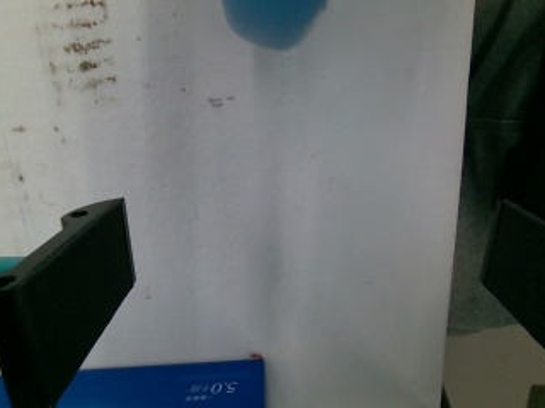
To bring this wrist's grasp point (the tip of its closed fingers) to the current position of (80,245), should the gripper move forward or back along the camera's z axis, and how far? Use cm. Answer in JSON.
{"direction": "back", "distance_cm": 3.9}

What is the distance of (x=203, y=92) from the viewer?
233 millimetres

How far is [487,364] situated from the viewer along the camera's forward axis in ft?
3.58

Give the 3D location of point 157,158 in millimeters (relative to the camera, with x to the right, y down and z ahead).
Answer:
(-75, -29, 241)

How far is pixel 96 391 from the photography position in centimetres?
25.4

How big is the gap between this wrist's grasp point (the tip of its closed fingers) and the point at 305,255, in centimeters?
15.1

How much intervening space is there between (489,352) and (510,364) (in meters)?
0.08

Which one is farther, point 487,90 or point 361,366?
point 487,90

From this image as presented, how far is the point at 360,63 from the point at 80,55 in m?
0.17

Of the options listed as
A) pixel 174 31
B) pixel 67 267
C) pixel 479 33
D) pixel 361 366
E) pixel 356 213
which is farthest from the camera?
pixel 479 33

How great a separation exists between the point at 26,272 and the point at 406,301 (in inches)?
10.29

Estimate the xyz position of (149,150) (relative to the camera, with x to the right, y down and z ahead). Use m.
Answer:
(-0.080, -0.035, 0.240)

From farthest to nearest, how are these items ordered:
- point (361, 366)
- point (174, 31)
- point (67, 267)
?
1. point (361, 366)
2. point (174, 31)
3. point (67, 267)

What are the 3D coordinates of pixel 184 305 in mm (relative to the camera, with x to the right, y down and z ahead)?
(-63, 73, 268)

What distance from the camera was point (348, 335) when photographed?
278 millimetres

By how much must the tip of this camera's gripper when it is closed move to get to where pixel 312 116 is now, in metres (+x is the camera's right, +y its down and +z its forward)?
(0.016, -0.064, 0.125)

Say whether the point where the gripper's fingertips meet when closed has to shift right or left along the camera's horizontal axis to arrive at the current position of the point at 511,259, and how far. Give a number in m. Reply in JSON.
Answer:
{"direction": "right", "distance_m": 0.045}

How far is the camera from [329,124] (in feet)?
0.79

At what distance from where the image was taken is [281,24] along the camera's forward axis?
225mm

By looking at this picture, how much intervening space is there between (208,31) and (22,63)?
0.377ft

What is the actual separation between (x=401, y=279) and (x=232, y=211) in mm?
132

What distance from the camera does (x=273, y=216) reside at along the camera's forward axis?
254 mm

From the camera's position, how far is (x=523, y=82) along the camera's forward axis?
33.1 centimetres

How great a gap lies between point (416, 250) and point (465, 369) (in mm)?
1062

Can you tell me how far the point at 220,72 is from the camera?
0.755 feet

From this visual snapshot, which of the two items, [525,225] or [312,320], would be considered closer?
[525,225]

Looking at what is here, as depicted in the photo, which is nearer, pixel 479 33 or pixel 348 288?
pixel 348 288
